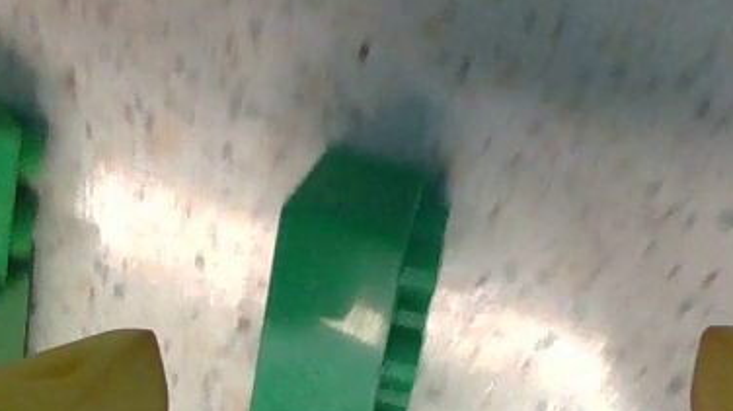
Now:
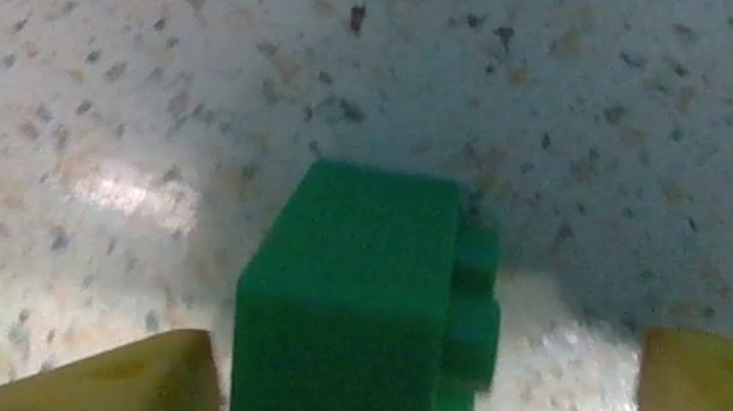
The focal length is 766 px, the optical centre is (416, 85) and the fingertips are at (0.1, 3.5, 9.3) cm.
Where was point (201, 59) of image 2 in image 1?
[254, 71]
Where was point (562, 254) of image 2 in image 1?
[495, 225]
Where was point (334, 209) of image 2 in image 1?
[333, 188]
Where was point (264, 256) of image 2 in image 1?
[282, 221]
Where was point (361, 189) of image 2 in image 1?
[353, 175]
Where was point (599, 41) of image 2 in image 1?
[531, 75]
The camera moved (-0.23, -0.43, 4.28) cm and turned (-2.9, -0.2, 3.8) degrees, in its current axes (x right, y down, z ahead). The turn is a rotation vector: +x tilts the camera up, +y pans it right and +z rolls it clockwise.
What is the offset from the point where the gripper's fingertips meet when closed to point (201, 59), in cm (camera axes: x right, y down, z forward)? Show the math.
Match in image 1: (254, 71)
Lens distortion: small
Without the rotation = (254, 71) rotated by (2.9, 0.2, -3.8) degrees = (255, 43)
Parallax in x = 255 - 201 = 54 px
Pixels from centre = 255 - 416 = -161 px
Depth = (focal length * move right - pixels from centre * move ahead) / parallax = (766 * (-0.23) - (-161) * 4.28) / 54 = (-176.18 - (-689.08)) / 54 = 512.9 / 54 = 9.5 cm
Right of the camera = (x - centre x) * depth / focal length = (201 - 416) * 9.5 / 766 = -2.7 cm
Down from the camera = (y - centre y) * depth / focal length = (59 - 85) * 9.5 / 766 = -0.3 cm
From the fingertips = (right, down, depth) - fingertips = (-2.7, -0.3, 9.5) - (0.1, 3.5, 9.3) = (-2.8, -3.8, 0.2) cm
Between the fingers? no
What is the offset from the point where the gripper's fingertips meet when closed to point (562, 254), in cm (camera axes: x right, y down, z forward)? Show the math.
Match in image 1: (495, 225)
Lens distortion: small
Without the rotation = (495, 225) rotated by (2.9, 0.2, -3.8) degrees = (505, 180)
Parallax in y = 180 - 254 = -74 px
Pixels from centre = 180 - 85 = 95 px
Depth = (focal length * move down - pixels from centre * move ahead) / parallax = (766 * (-0.43) - 95 * 4.28) / (-74) = (-329.38 - 406.6) / (-74) = -735.98 / (-74) = 9.9 cm
Right of the camera = (x - centre x) * depth / focal length = (562 - 416) * 9.9 / 766 = 1.9 cm
Down from the camera = (y - centre y) * depth / focal length = (254 - 85) * 9.9 / 766 = 2.2 cm
From the fingertips = (right, down, depth) - fingertips = (1.9, 2.2, 9.9) - (0.1, 3.5, 9.3) = (1.8, -1.3, 0.6) cm
Between the fingers? maybe
